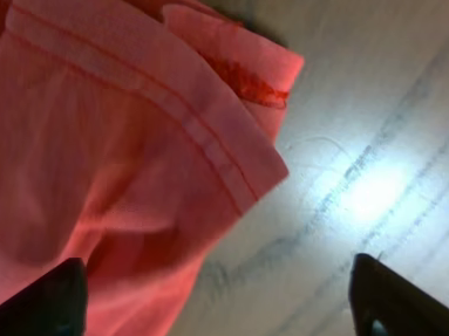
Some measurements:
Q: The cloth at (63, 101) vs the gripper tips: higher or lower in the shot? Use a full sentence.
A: The cloth at (63, 101) is higher in the shot.
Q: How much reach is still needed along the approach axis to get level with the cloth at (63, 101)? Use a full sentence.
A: Looking down the gripper's axis, the fingertips are behind the cloth at (63, 101) by 0.026 m.
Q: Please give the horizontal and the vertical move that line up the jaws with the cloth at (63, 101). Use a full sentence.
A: Aiming the tool tip at the cloth at (63, 101) without moving forward requires 0.041 m left and 0.040 m up.
